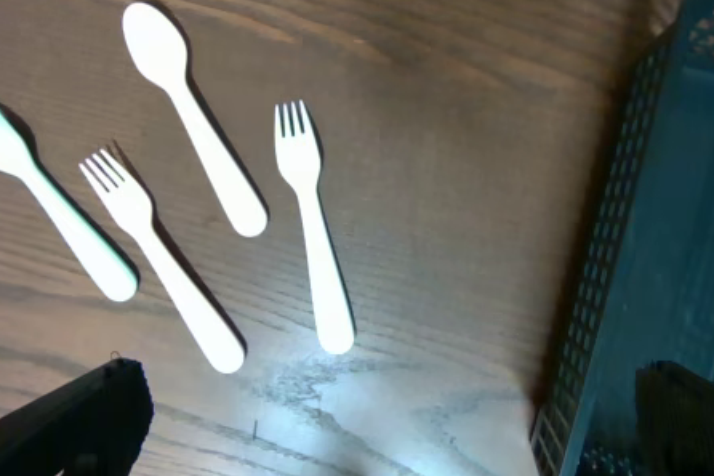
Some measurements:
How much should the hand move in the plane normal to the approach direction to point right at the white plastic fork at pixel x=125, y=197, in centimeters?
16.4 centimeters left; 6.9 centimeters down
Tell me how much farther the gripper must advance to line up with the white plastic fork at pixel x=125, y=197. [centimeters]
22.6 centimeters
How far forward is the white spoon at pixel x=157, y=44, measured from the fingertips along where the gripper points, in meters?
0.263 meters
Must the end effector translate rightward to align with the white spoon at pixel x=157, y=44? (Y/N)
N
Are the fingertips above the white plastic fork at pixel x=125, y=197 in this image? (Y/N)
N
